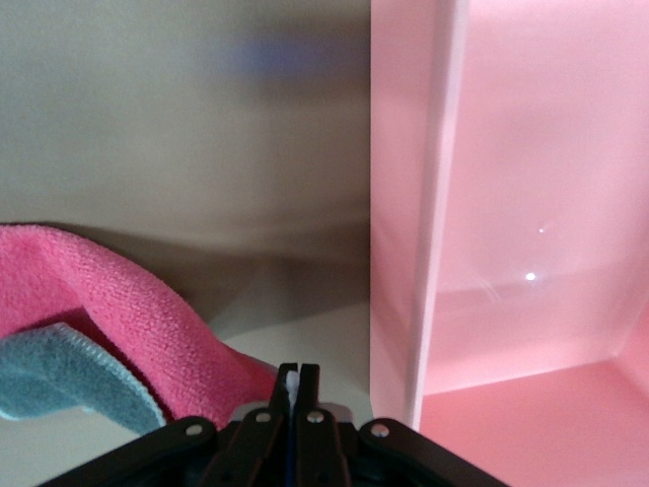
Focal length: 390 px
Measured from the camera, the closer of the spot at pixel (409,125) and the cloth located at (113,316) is the spot at pixel (409,125).
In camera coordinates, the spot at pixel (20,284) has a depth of 0.193 metres.
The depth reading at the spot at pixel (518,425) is 0.294 metres.
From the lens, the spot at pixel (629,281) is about 0.290 metres away.
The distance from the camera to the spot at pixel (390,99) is 0.152 metres.
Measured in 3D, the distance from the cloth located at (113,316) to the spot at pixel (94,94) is 0.097 metres.
